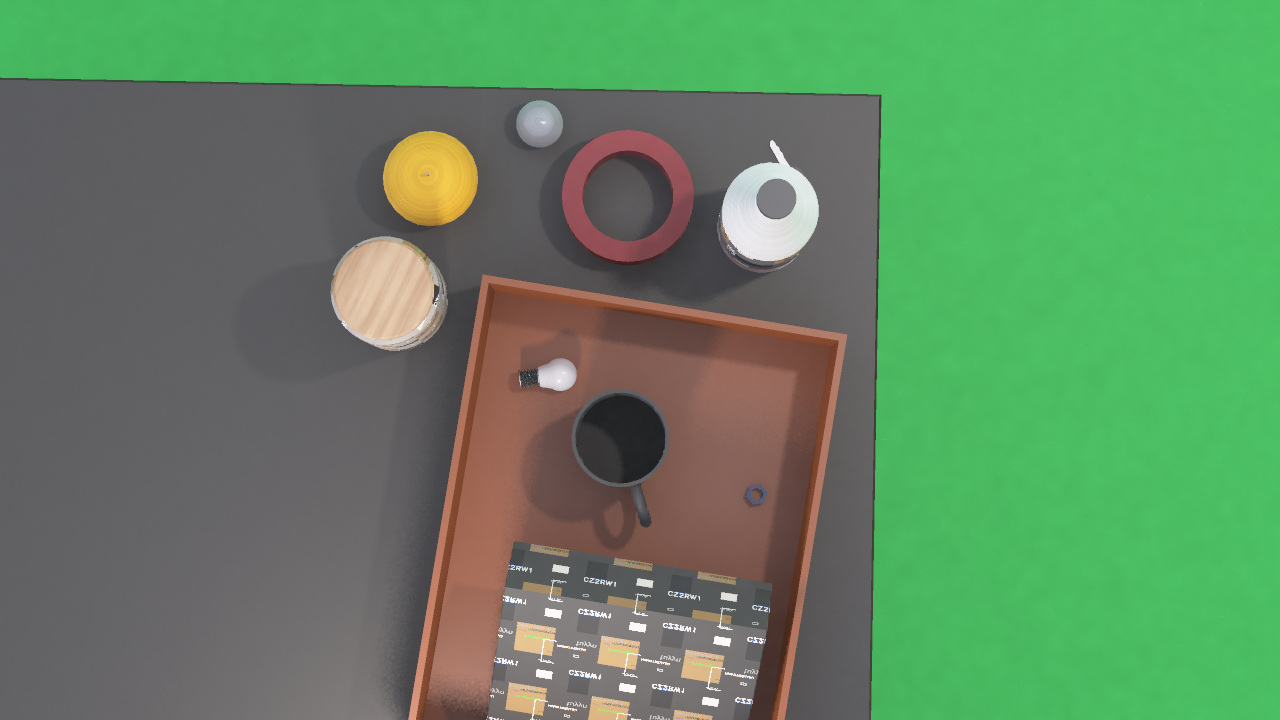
**Question:** What's the distance to the ball at x=539, y=124 from the camera position?
A: 1.60 meters B: 8.45 meters C: 4.85 meters D: 2.78 meters
**Answer:** D

**Question:** i need the depth for the jar at x=389, y=293
A: 11.96 meters B: 2.67 meters C: 25.32 meters D: 5.65 meters
**Answer:** B

**Question:** What's the distance between the jar at x=389, y=293 and the ball at x=539, y=124?
A: 0.22 meters B: 0.37 meters C: 0.13 meters
**Answer:** A

